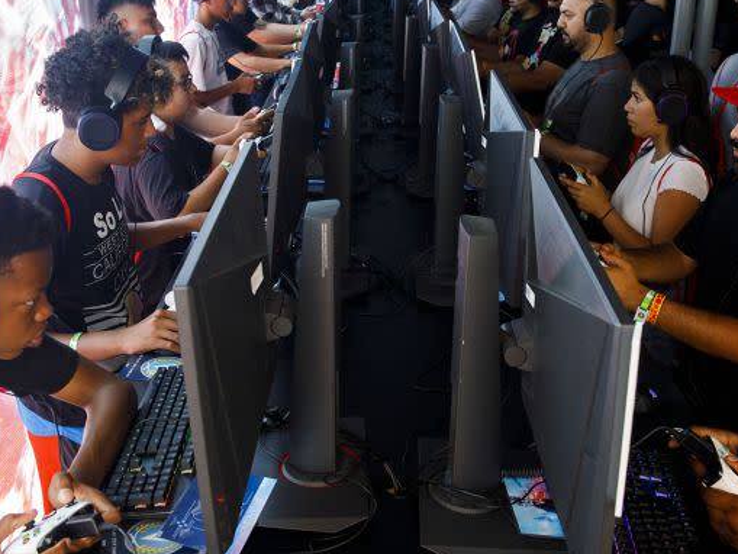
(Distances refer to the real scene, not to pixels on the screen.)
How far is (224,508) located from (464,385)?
1.63 ft

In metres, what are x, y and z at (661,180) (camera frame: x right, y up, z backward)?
(0.89, 0.29, -2.59)

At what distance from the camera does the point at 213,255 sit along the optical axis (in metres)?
1.33

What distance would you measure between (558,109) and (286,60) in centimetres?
224

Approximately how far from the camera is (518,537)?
1.55 m

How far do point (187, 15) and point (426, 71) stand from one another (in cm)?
331

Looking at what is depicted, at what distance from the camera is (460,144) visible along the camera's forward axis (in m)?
2.67

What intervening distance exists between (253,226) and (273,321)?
0.19m

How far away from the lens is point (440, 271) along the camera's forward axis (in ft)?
8.86

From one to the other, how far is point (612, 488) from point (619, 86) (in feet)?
7.98

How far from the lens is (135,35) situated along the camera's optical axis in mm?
3459

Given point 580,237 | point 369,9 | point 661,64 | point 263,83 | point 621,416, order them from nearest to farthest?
point 621,416 < point 580,237 < point 661,64 < point 263,83 < point 369,9

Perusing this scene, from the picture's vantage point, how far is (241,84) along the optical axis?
451 cm

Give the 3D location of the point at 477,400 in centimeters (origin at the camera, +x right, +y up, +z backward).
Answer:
(20, -23, -158)

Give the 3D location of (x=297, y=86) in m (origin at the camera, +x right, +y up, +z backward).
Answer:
(-0.21, 0.57, -2.59)

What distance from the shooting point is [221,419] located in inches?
50.5

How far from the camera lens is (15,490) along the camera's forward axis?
3.08 m

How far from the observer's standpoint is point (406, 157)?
171 inches

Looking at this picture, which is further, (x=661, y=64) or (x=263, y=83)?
(x=263, y=83)

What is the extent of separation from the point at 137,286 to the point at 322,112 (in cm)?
165

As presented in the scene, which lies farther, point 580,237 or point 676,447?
point 676,447

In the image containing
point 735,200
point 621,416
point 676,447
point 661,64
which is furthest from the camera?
point 661,64

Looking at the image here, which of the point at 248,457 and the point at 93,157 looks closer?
the point at 248,457
